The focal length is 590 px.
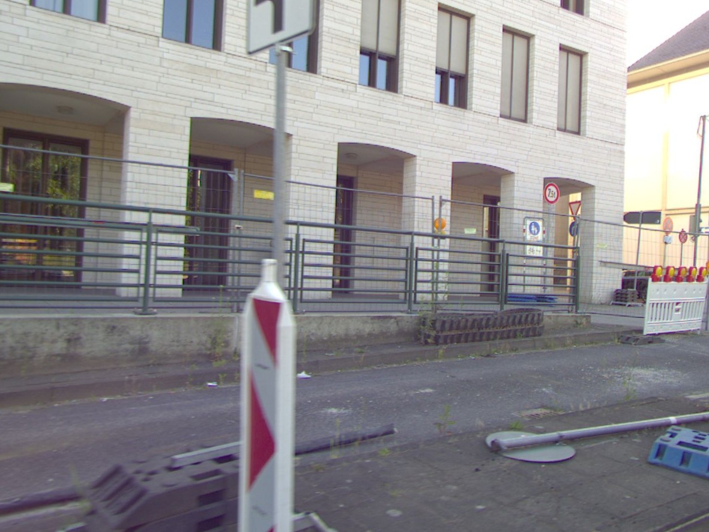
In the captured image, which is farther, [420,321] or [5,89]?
[5,89]

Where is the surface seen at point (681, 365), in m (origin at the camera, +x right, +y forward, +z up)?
(4.39, 8.11, -1.28)

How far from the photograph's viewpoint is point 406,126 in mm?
15235

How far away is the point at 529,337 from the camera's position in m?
9.60

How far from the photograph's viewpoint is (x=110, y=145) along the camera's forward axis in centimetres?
1399

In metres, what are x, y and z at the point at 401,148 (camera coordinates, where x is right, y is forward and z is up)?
(1.21, 15.33, 2.95)

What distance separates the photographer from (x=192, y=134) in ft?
49.3

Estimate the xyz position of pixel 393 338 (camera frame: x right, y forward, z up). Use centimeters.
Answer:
(56, 872, -102)

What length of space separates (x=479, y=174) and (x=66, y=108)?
40.7 feet

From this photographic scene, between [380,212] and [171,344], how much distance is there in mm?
12051

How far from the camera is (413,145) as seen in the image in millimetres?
15403

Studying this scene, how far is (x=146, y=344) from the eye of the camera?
681 centimetres

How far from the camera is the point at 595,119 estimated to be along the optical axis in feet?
63.2

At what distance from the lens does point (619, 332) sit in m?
10.6

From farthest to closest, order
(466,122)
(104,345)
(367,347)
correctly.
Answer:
(466,122)
(367,347)
(104,345)

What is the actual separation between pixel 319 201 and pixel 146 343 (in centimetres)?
764

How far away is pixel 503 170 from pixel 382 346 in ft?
35.9

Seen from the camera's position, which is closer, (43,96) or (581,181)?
(43,96)

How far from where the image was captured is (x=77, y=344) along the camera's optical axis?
6.41m

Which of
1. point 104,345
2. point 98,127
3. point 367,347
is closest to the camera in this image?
point 104,345

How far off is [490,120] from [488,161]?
3.63 ft

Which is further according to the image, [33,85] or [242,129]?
[242,129]

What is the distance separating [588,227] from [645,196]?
49.6ft
